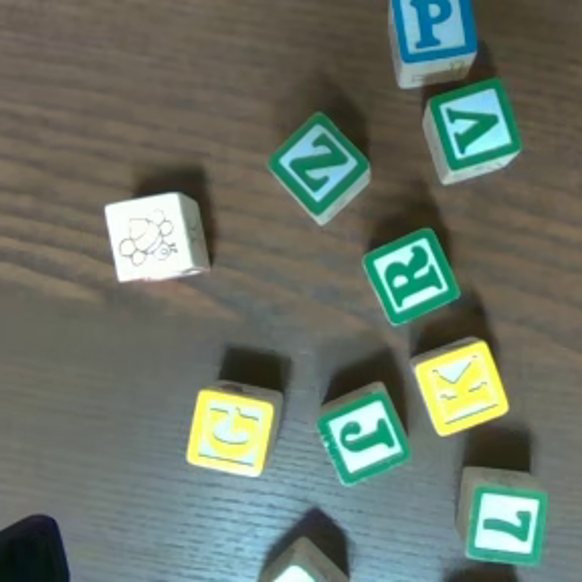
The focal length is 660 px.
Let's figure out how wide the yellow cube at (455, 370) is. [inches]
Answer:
1.2 inches.
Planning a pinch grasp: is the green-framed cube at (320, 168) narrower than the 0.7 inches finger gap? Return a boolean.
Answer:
False
